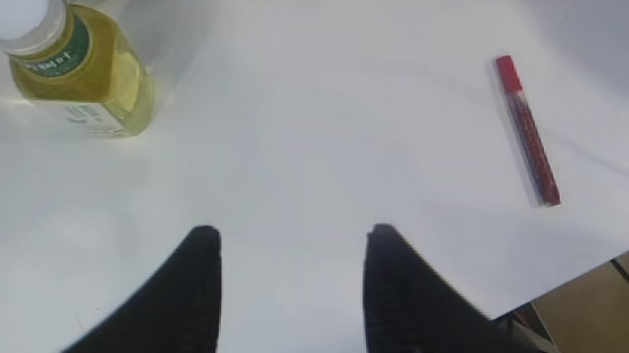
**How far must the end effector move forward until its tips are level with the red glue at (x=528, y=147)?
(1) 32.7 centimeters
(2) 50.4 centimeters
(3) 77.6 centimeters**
1

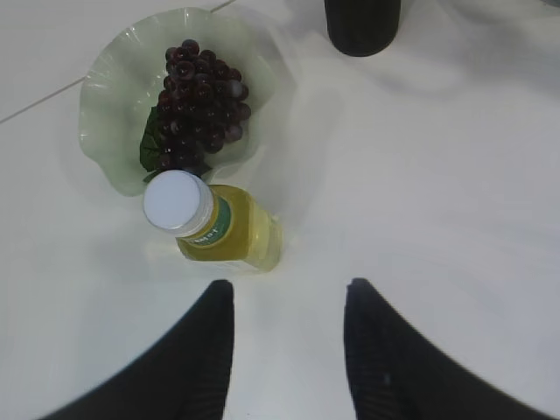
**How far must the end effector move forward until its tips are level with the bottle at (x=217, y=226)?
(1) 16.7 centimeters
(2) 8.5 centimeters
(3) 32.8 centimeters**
1

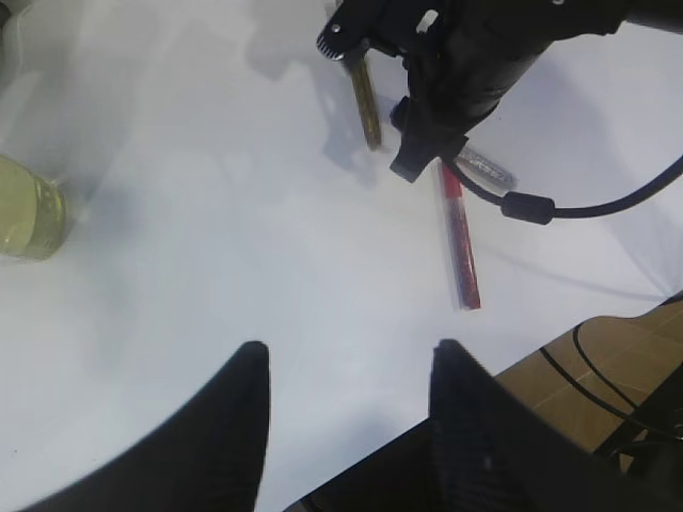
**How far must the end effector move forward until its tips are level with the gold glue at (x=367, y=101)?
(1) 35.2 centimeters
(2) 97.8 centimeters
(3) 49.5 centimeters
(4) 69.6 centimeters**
1

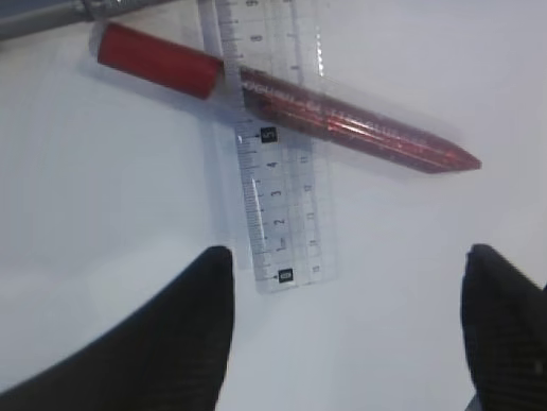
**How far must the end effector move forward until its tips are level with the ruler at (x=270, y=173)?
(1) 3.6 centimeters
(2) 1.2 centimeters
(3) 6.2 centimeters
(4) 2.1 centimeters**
3

